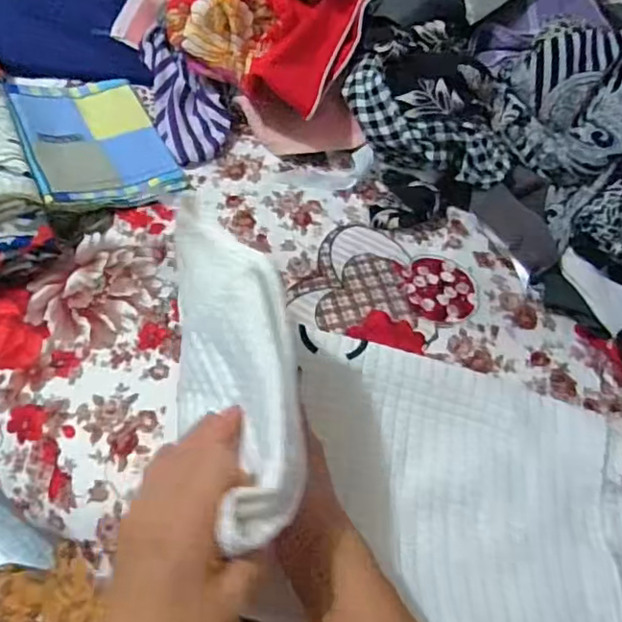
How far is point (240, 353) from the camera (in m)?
0.367
